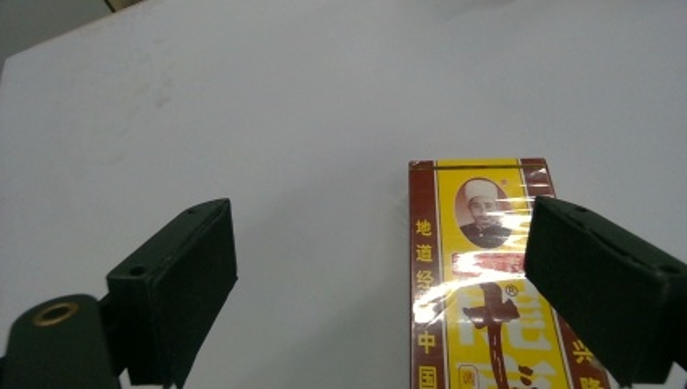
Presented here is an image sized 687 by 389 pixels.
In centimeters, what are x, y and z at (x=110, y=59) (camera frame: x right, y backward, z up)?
(-20.4, -30.5, 11.9)

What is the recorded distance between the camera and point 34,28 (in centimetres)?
105.7

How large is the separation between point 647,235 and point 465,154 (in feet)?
0.278

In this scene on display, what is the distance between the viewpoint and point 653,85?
0.195m

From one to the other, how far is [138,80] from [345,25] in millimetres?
172

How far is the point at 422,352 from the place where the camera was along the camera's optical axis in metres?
0.116

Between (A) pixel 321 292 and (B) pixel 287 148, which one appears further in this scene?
(B) pixel 287 148

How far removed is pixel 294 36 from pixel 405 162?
0.158m

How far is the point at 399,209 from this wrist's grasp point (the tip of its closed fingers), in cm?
6.5

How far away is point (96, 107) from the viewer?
26.8cm

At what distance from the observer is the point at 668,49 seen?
20.9cm

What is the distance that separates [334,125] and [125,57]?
0.218 metres

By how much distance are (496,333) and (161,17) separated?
38.4 cm

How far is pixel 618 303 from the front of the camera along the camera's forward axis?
6.7 centimetres

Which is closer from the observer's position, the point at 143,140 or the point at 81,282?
the point at 81,282

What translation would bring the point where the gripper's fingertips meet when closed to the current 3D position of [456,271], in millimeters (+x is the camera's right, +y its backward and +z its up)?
(32, -16, -21)

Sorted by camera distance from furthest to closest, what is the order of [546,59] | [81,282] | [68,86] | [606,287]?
[68,86] > [546,59] > [81,282] > [606,287]

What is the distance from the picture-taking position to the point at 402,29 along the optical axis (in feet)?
0.861

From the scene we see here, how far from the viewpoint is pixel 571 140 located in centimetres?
18.3

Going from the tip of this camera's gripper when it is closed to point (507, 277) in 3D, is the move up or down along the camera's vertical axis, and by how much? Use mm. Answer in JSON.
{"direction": "down", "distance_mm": 22}

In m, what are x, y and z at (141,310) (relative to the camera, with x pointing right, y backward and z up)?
(-0.035, -0.061, -0.020)

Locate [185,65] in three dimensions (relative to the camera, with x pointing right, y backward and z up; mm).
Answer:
(-128, -281, 104)

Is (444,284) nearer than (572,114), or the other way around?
(444,284)

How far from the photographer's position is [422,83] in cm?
22.6

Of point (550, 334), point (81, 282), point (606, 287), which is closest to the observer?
point (606, 287)

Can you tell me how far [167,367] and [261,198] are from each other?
0.133 meters

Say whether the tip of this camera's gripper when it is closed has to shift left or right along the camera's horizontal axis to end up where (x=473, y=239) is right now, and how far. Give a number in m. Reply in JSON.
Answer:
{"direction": "right", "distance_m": 0.040}
